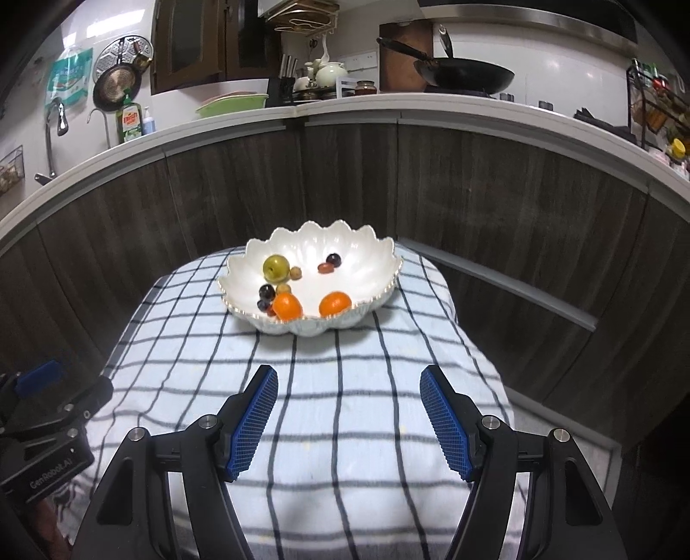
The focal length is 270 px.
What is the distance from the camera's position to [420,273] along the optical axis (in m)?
0.47

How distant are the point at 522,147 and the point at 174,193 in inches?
32.11

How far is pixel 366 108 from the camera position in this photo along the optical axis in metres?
0.54

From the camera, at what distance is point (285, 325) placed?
0.30 meters

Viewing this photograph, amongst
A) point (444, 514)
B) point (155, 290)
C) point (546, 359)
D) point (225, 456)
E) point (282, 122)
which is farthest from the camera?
point (282, 122)

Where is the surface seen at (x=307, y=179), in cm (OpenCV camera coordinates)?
(-14.2, -39.8, 83.7)

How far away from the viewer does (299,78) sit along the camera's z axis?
3.223 ft

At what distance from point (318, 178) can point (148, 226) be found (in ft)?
1.77

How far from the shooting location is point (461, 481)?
17.6 centimetres

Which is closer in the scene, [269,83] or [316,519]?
[316,519]

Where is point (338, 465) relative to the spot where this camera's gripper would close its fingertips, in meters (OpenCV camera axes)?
(-0.011, 0.122, 0.085)

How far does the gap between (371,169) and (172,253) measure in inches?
23.40

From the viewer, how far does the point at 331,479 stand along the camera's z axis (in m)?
0.20

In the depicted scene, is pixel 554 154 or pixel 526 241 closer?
pixel 554 154

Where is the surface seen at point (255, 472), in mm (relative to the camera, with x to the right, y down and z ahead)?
(-91, 171, 205)

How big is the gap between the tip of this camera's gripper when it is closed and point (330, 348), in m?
0.22

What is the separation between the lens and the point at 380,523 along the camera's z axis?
0.536ft

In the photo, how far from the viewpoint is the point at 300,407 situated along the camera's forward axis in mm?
271

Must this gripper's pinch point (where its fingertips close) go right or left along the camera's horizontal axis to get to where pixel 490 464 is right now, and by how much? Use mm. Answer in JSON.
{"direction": "right", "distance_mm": 38}

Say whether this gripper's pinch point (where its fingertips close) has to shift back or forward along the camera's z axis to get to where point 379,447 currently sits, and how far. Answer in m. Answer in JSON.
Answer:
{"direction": "forward", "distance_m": 0.098}

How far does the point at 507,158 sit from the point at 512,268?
0.812 ft

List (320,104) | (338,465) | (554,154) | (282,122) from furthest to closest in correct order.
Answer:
(282,122)
(320,104)
(554,154)
(338,465)

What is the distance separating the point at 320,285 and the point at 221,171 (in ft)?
1.61

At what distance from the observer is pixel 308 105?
637 mm

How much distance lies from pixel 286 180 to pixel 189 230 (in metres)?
0.36

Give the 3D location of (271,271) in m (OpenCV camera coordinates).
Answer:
(-0.132, -0.043, 0.438)
